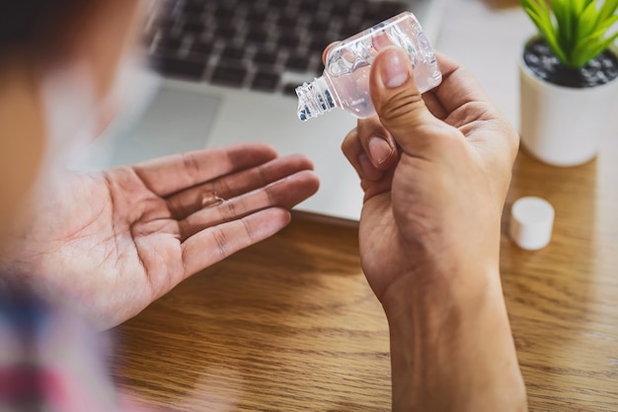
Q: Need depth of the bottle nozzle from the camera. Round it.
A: Around 23 inches.
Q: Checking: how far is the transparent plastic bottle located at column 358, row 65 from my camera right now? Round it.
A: Around 23 inches.
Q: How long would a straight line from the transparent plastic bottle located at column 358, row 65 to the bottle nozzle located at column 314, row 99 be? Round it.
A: Around 1 inch.
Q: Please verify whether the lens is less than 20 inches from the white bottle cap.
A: No.
